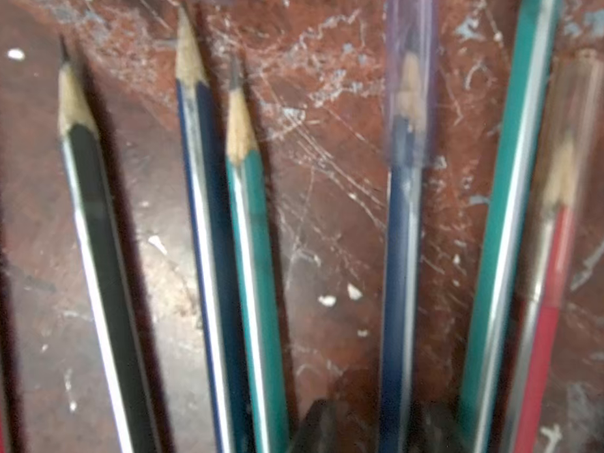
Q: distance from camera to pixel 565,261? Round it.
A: It's about 0.08 m away.
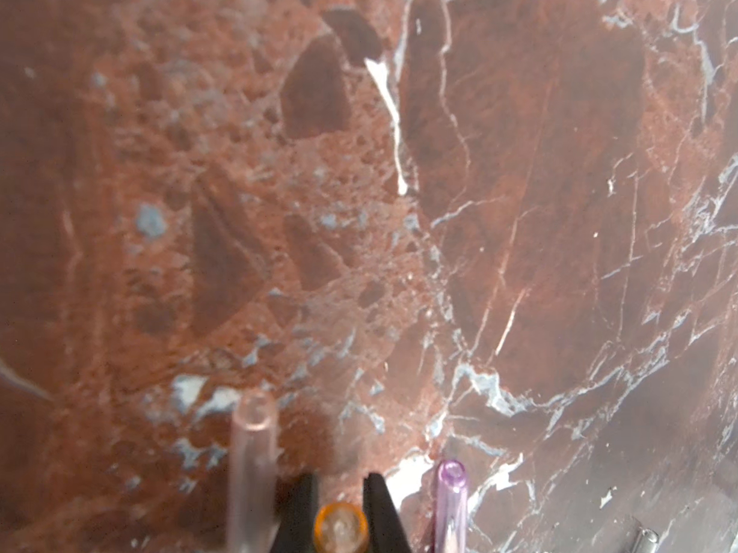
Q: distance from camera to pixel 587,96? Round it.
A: It's about 0.12 m away.
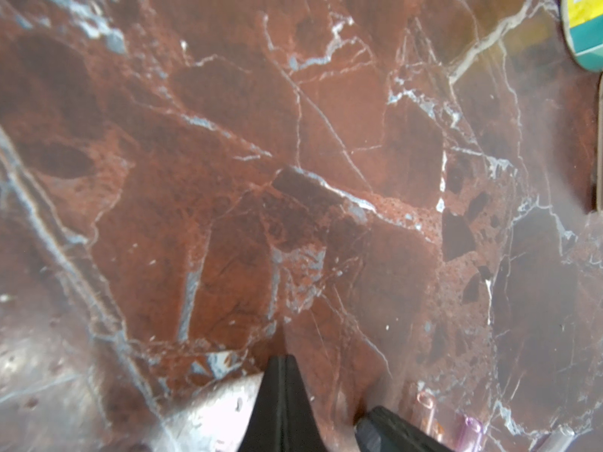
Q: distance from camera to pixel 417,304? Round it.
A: It's about 0.13 m away.
